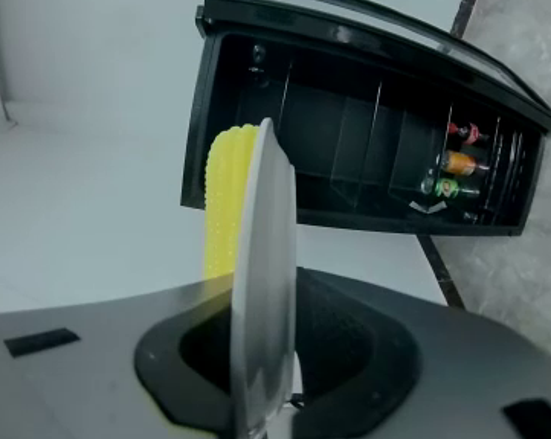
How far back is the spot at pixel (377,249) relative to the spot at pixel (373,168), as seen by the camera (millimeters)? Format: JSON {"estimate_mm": 242}
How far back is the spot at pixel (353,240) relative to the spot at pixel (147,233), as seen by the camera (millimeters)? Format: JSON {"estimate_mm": 177}
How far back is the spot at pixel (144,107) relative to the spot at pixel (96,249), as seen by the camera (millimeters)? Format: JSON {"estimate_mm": 253}
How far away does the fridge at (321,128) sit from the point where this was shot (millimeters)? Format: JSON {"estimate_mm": 693}
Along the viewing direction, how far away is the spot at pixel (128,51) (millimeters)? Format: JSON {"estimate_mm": 787}
